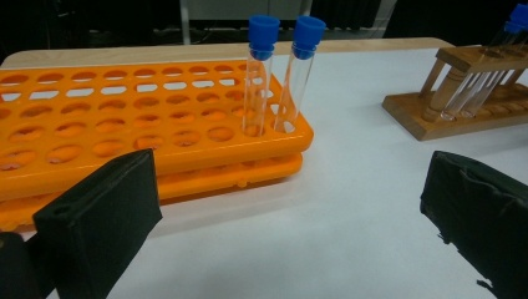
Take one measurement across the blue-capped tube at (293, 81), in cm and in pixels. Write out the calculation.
Actual span ≈ 7.4 cm
Edge pixels: (278, 131), (313, 18)
Apparent span = √((313 - 278)² + (131 - 18)²) = 118 px
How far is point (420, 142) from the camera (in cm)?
27.9
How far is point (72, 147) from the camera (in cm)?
15.9
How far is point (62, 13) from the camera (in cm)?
136.6
